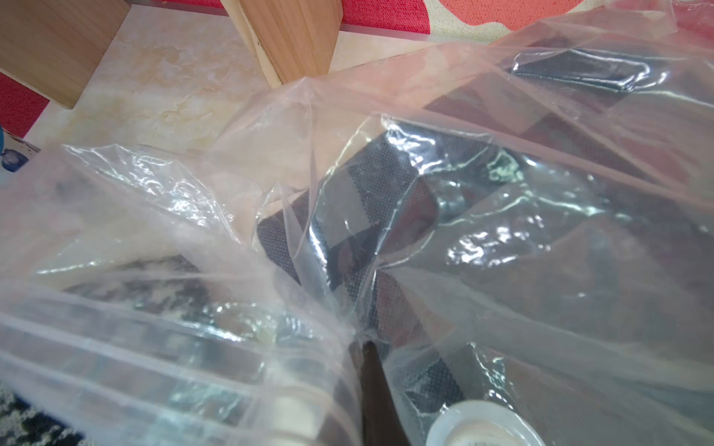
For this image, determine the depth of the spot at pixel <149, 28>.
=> about 411 millimetres
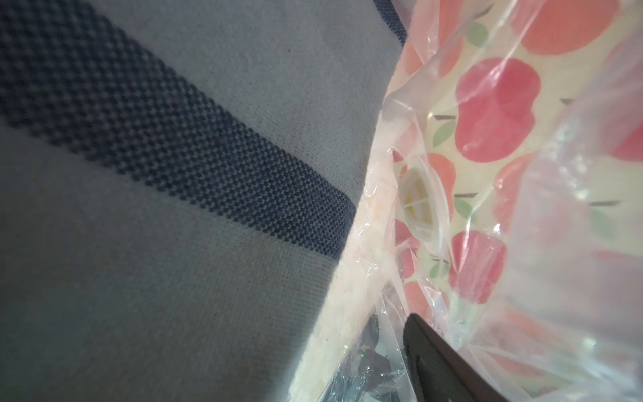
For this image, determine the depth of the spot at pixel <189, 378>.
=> about 64 millimetres
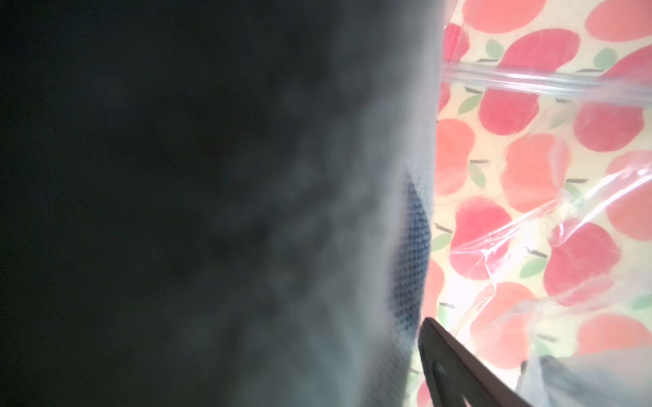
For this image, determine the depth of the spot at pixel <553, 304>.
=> about 505 millimetres
